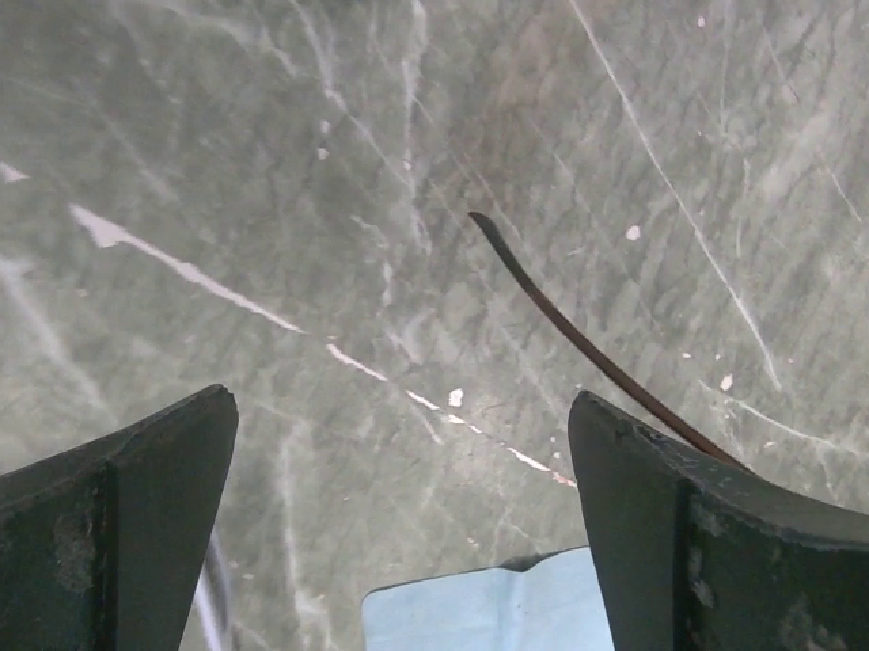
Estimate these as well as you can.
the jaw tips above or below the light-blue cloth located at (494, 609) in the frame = Above.
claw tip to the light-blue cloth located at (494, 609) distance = 0.195 metres.
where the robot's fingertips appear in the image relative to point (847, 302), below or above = Below.
